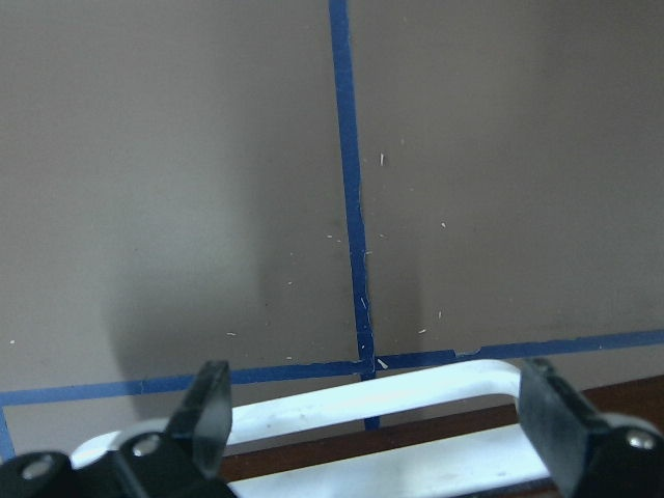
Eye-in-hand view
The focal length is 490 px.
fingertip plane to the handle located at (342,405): 10 mm.
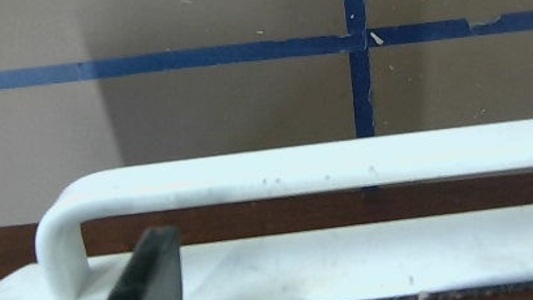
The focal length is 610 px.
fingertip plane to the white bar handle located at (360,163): 5 mm.
